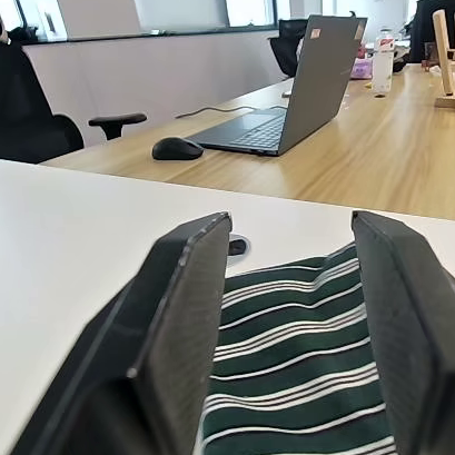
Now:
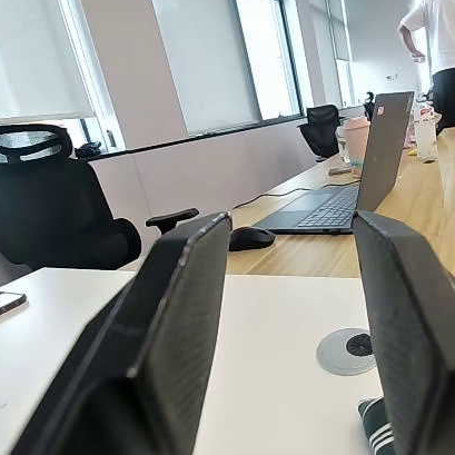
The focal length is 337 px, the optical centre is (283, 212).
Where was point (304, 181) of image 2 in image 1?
[254, 100]
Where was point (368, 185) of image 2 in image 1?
[296, 110]
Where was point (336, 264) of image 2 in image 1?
[251, 182]
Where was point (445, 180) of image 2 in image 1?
[384, 116]
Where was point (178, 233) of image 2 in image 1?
on the gripper
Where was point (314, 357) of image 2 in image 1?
hidden
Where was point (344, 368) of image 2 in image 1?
hidden
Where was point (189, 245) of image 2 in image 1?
on the gripper
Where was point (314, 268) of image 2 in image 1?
[228, 184]
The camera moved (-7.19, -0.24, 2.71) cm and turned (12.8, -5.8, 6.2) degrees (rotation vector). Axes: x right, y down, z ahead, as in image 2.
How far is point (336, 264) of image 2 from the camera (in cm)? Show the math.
In image 1: (251, 182)
Lens distortion: small
With the camera's turn undone = (251, 182) rotated by (-12.8, 5.8, -6.2) degrees = (286, 259)
Parallax in x = 286 - 336 = -50 px
Pixels from centre = 286 - 283 = 3 px
Depth = (focal length * move right - pixels from centre * move ahead) / parallax = (337 * (-7.19) - 3 * 2.71) / (-50) = (-2423.03 - 8.13) / (-50) = -2431.16 / (-50) = 48.6 cm
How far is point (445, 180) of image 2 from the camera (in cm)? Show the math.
In image 1: (384, 116)
Lens distortion: small
With the camera's turn undone = (384, 116) rotated by (-12.8, 5.8, -6.2) degrees = (410, 180)
Parallax in x = 410 - 445 = -35 px
Pixels from centre = 410 - 283 = 127 px
Depth = (focal length * move right - pixels from centre * move ahead) / parallax = (337 * (-7.19) - 127 * 2.71) / (-35) = (-2423.03 - 344.17) / (-35) = -2767.2 / (-35) = 79.1 cm
